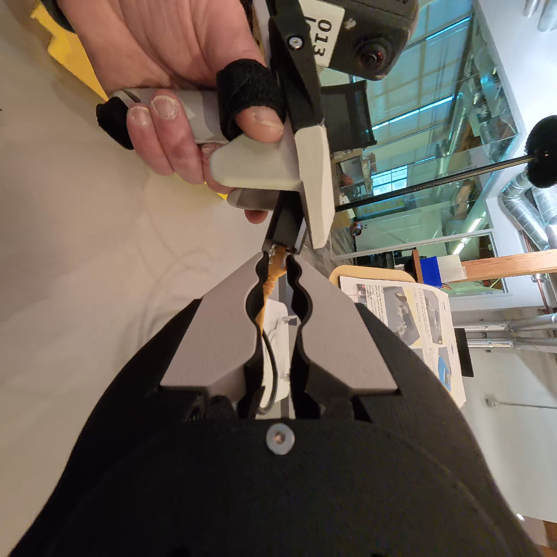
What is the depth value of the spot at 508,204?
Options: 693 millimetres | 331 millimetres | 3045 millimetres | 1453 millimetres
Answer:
3045 millimetres
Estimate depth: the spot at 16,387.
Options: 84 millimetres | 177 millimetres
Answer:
177 millimetres
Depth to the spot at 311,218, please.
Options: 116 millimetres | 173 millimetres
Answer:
116 millimetres
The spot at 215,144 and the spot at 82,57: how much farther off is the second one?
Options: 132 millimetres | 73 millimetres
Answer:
73 millimetres
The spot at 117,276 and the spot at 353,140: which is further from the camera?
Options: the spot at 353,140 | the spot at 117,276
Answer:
the spot at 353,140
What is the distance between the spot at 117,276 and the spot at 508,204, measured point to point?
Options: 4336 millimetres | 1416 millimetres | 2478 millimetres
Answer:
4336 millimetres
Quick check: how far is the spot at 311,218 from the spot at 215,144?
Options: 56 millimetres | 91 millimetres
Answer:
91 millimetres
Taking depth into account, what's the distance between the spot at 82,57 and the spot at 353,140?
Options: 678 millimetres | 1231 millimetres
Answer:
1231 millimetres
